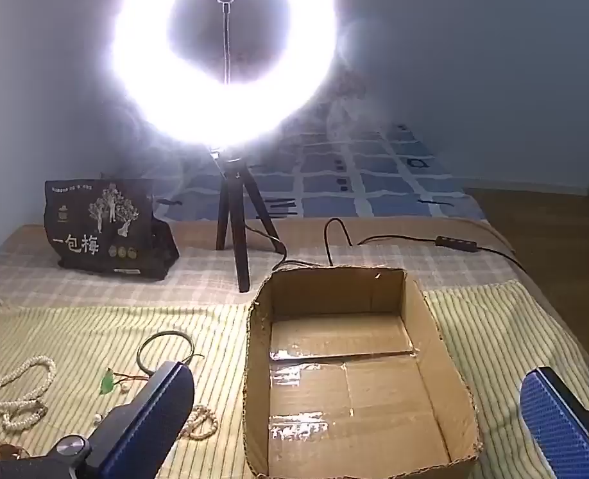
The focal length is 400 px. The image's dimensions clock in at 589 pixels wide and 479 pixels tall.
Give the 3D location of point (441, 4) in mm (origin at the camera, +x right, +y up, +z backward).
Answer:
(609, 1054, -1443)

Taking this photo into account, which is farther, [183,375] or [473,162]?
[473,162]

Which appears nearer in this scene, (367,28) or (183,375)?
(183,375)

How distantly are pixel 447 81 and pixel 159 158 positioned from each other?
1282 millimetres

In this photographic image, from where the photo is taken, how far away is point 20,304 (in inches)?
20.02

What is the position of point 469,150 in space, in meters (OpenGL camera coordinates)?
(0.844, 0.442, -1.758)

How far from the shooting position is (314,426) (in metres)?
0.331

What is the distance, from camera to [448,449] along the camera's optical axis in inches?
11.33

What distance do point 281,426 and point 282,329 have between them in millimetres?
138

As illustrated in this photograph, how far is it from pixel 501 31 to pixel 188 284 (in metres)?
1.750

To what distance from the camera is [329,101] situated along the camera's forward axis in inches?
47.88

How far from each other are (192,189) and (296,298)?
577 millimetres

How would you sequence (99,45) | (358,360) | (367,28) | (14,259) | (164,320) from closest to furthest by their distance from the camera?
(358,360) < (164,320) < (14,259) < (99,45) < (367,28)

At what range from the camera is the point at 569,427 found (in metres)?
0.066

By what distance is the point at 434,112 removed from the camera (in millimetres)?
1688

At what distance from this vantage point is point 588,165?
1.699 metres

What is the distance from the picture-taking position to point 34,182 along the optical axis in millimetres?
781

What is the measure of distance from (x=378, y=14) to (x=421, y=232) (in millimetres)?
1278

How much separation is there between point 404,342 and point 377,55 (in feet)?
4.946

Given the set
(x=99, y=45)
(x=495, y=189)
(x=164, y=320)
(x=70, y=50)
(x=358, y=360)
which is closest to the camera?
(x=358, y=360)

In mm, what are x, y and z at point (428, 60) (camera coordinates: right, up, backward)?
(579, 812, -1574)

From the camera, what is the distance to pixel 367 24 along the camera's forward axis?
1523mm
